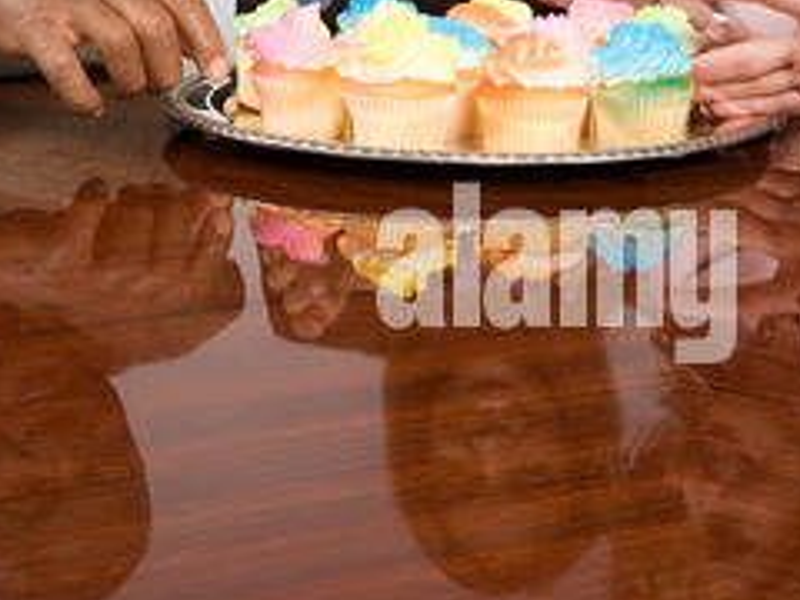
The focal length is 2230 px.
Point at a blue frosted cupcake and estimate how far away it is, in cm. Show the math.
Location: (641, 88)
Edges: (635, 145), (648, 25)
Span in the image = sqrt((648 - 635)^2 + (145 - 25)^2) = 121 px
Physical span: about 6.8 cm
Depth = focal length * physical span / span in the image = 2230 * 6.8 / 121 = 125.3 cm
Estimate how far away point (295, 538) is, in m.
0.81
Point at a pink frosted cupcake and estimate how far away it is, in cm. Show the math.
Location: (298, 78)
Edges: (285, 15), (315, 141)
Span in the image = sqrt((315 - 285)^2 + (141 - 15)^2) = 130 px
Physical span: about 7.3 cm
Depth = focal length * physical span / span in the image = 2230 * 7.3 / 130 = 125.2 cm
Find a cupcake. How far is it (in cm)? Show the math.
Location: (401, 81)
Edges: (385, 8), (415, 148)
Span in the image = sqrt((415 - 385)^2 + (148 - 8)^2) = 143 px
Physical span: about 7.8 cm
Depth = focal length * physical span / span in the image = 2230 * 7.8 / 143 = 121.6 cm
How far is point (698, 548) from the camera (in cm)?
81.3
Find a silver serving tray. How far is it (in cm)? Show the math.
Location: (215, 125)
Edges: (168, 111), (775, 131)
Span in the image = sqrt((775 - 168)^2 + (131 - 111)^2) = 607 px
Physical span: about 35.8 cm
Depth = focal length * physical span / span in the image = 2230 * 35.8 / 607 = 131.5 cm
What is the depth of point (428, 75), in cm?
121.4
